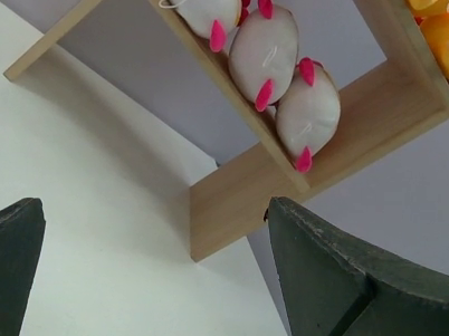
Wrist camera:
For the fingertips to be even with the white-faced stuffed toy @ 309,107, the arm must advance twelve inches.
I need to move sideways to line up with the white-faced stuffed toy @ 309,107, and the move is seven inches right.
